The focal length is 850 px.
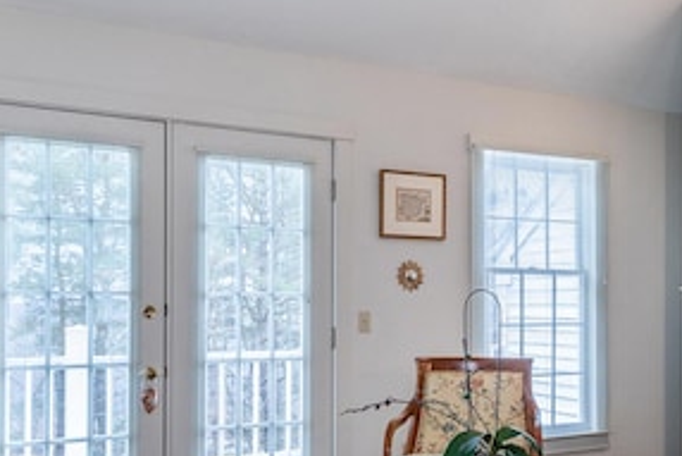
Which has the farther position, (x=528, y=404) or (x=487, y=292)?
(x=487, y=292)

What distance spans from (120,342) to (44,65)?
50.3 inches

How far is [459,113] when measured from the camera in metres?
4.91

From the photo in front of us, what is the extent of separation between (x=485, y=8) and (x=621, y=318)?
2115 mm

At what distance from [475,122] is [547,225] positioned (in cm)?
78

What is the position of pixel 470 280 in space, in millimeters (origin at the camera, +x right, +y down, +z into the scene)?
(756, 305, 4844)

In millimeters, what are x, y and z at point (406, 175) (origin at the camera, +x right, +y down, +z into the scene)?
(373, -284, 4716)

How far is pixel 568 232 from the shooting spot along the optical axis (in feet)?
17.1

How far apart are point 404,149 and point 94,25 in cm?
165

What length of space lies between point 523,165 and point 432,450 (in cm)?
193

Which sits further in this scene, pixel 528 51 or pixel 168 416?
pixel 528 51

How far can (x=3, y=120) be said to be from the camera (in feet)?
13.0

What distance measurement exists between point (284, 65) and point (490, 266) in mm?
1608

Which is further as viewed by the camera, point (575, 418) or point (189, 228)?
point (575, 418)

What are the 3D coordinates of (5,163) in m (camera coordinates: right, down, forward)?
(-1.43, -0.27, 3.96)

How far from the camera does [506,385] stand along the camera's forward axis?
4.04m

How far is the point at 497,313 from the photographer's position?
16.1 ft

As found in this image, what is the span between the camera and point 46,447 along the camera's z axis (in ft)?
12.8

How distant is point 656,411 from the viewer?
5.30 metres

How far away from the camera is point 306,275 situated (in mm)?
4461

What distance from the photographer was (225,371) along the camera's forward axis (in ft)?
14.0
